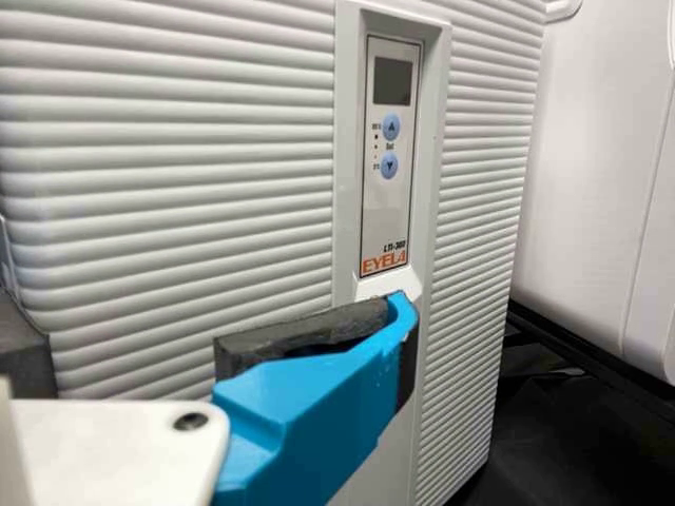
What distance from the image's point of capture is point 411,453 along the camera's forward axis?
0.318m

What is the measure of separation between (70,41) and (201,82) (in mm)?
41

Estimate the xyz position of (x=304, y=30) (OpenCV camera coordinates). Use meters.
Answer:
(-0.012, -0.087, 0.189)

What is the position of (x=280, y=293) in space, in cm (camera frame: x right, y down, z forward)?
(-2.4, 2.0, 21.1)

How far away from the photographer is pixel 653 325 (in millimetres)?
304

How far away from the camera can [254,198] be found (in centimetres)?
19.1

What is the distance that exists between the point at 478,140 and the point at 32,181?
23.8 cm

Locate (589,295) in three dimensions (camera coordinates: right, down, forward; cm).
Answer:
(18.7, 3.4, 35.0)

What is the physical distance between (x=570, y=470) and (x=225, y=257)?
0.411m

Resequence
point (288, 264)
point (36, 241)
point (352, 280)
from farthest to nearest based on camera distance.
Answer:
point (352, 280), point (288, 264), point (36, 241)

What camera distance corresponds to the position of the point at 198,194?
0.574 feet

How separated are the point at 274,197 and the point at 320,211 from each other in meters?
0.026

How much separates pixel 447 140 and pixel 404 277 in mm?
82

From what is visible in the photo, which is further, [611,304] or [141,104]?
[611,304]

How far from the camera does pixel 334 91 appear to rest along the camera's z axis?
20.5cm

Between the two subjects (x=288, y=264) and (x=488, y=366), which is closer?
(x=288, y=264)

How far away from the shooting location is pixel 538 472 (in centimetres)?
43.0

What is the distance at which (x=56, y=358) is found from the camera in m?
0.158

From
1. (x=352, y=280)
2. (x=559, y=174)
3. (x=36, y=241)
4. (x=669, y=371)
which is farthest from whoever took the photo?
(x=559, y=174)

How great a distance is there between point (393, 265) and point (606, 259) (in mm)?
170

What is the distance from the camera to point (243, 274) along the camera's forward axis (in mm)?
195

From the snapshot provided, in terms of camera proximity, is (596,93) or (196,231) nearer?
(196,231)

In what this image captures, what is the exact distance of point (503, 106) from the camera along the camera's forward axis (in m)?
0.304
